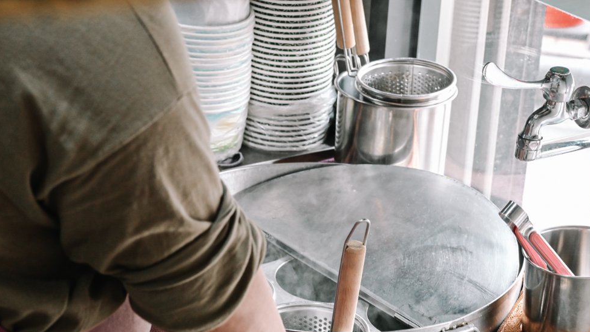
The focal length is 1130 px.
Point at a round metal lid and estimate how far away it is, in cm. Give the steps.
Location: (403, 238)
Opposite edges: (239, 192), (517, 274)
Apparent span = √((517 − 239)² + (274 − 192)²) = 290 px
Real span ≈ 51.2 cm
Depth = focal length × real span ÷ apparent span = 1130 × 51.2 ÷ 290 = 199.5 cm
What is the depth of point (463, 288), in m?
1.849
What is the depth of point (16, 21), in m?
1.150
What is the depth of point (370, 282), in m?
1.876
